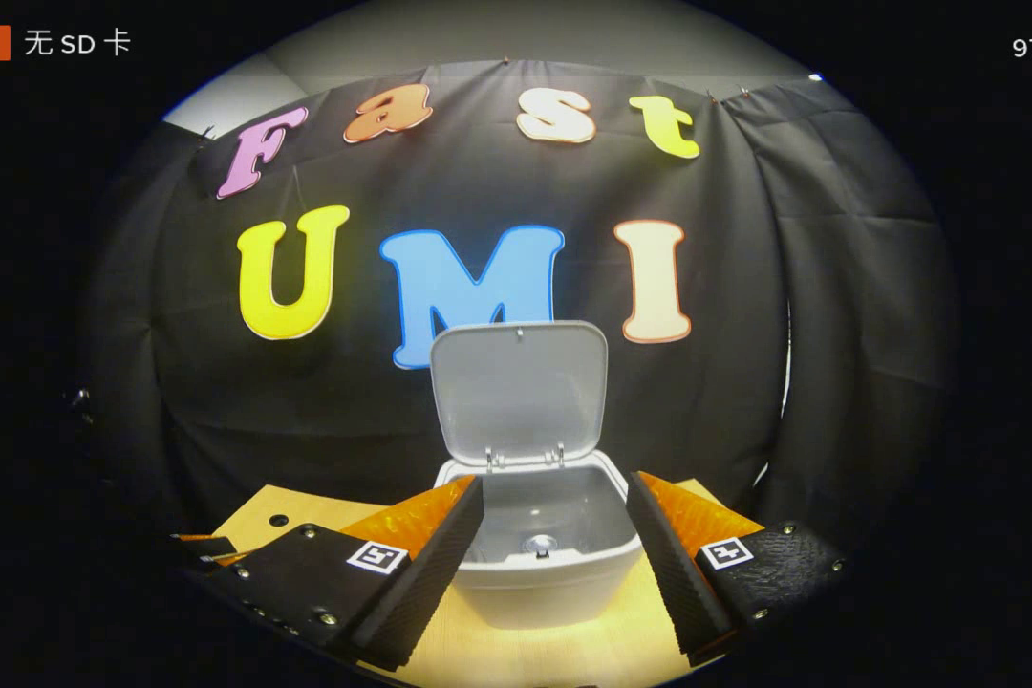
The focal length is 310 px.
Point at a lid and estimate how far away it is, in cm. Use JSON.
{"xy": [519, 371], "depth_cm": 32.4}
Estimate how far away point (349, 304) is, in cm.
48.5
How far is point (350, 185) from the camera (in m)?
0.430
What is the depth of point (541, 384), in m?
0.335
